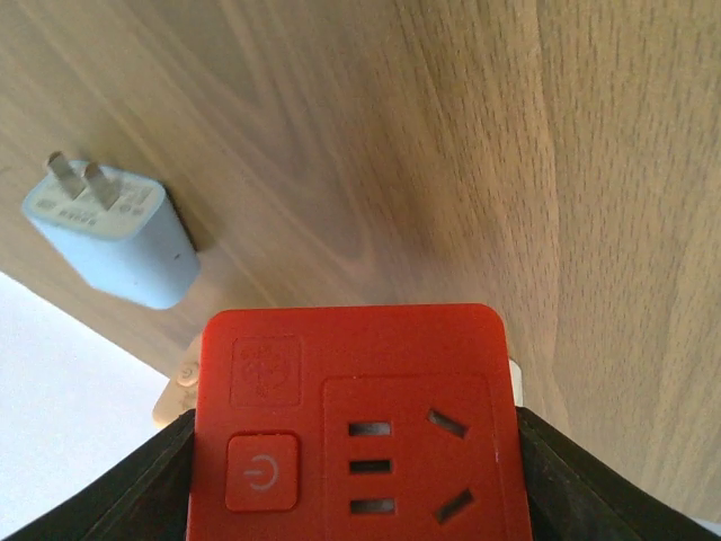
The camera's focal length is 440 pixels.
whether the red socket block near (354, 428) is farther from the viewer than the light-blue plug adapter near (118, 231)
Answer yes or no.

no

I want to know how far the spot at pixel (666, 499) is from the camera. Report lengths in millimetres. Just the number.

240

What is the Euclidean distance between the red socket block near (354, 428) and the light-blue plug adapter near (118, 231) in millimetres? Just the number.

100

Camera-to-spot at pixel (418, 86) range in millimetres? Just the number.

86

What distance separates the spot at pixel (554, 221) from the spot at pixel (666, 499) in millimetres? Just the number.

229

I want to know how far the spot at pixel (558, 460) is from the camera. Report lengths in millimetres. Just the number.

66

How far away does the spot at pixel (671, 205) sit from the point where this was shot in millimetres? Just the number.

89

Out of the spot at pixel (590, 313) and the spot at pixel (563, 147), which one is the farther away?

spot at pixel (590, 313)

